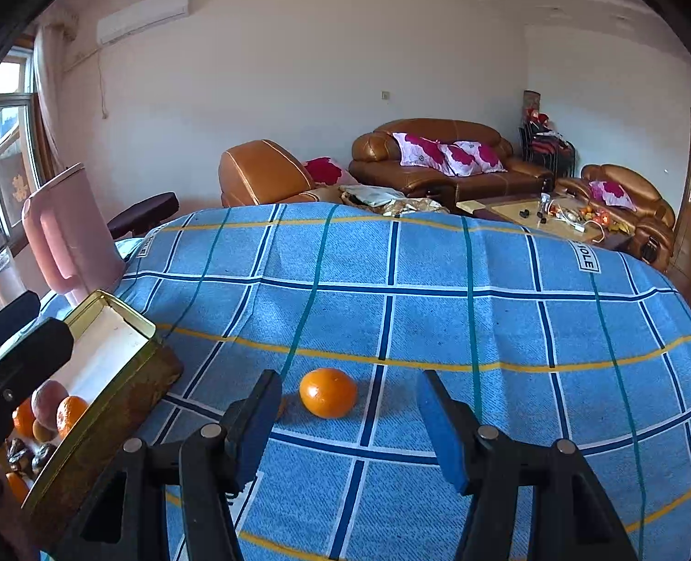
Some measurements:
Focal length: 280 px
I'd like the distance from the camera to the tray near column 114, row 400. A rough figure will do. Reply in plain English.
About 15 cm.

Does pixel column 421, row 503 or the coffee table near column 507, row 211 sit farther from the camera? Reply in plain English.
The coffee table near column 507, row 211, by depth.

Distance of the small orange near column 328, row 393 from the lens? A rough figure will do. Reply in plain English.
17 cm from the camera.

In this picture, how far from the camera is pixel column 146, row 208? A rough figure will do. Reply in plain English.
Approximately 163 cm.

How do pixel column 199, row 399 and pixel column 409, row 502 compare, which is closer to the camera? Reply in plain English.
Pixel column 409, row 502 sits closer.

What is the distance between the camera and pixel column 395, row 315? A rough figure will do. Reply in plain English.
26 cm from the camera.

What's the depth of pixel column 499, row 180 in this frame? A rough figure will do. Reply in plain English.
217 cm.

